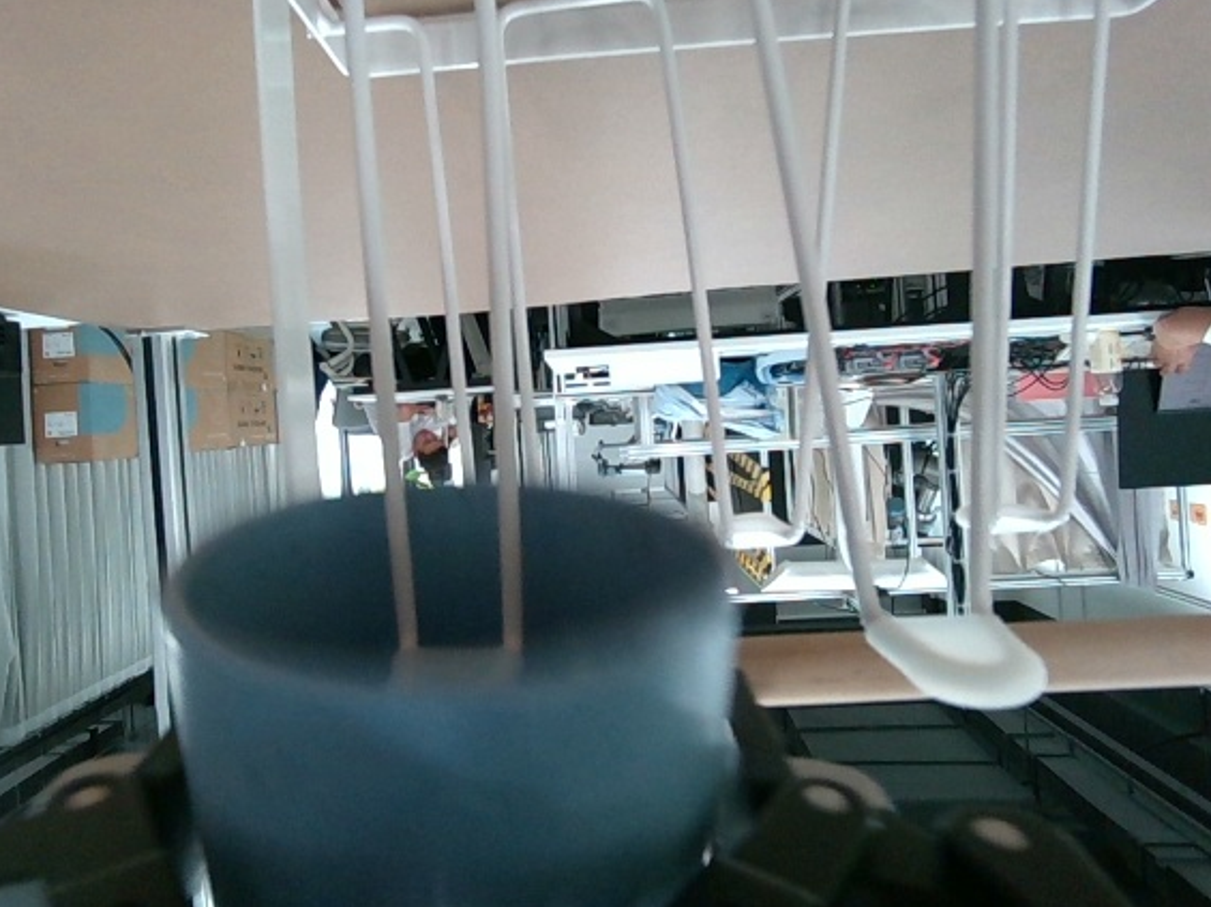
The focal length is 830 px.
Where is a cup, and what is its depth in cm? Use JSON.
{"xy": [451, 742], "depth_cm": 8.3}
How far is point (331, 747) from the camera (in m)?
0.09
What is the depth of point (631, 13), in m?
0.24
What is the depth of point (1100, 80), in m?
0.27
